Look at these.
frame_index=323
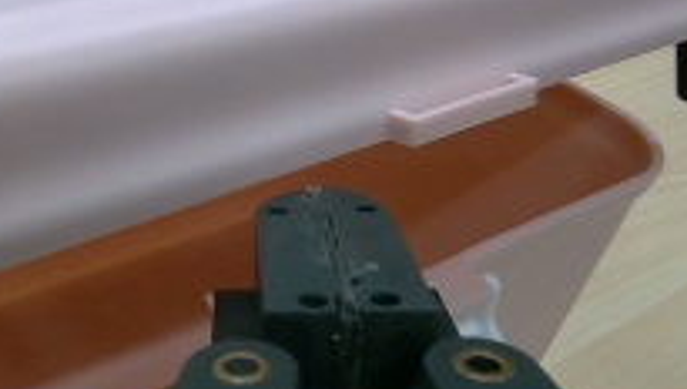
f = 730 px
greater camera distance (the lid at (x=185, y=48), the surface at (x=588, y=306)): The surface at (x=588, y=306)
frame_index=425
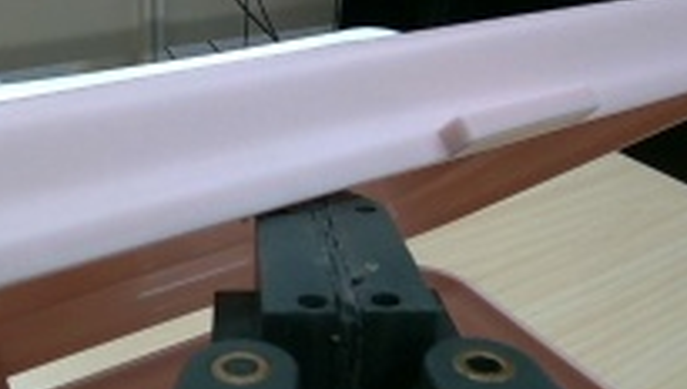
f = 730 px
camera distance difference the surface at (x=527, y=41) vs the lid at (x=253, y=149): 4.2 centimetres
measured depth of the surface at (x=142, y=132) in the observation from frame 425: 9.2 centimetres
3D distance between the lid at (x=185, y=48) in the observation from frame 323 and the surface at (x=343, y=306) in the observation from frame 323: 4.4 centimetres
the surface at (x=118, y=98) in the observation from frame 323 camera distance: 10.0 centimetres
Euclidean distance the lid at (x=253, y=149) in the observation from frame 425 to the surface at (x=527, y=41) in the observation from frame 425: 6.7 centimetres
